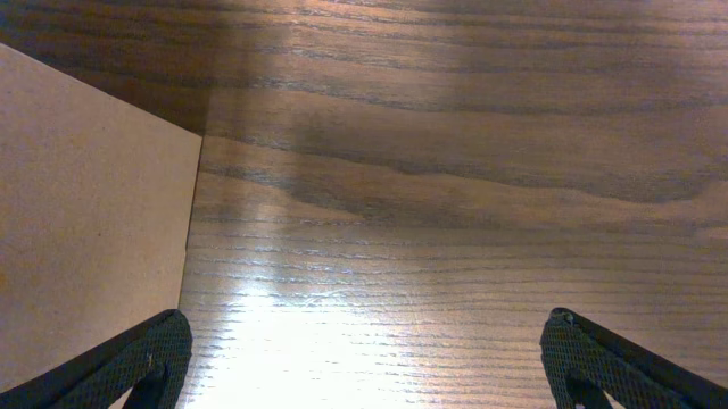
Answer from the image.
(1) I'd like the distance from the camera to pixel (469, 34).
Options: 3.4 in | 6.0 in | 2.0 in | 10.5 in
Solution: 6.0 in
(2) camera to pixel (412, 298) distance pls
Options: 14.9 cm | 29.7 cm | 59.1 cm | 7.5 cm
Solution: 14.9 cm
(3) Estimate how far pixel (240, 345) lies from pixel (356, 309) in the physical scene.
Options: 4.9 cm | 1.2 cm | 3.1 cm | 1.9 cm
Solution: 4.9 cm
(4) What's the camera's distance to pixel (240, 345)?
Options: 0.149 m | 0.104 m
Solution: 0.149 m
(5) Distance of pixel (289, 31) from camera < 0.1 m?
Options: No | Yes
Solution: No
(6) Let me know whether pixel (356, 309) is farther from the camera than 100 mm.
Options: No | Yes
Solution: Yes
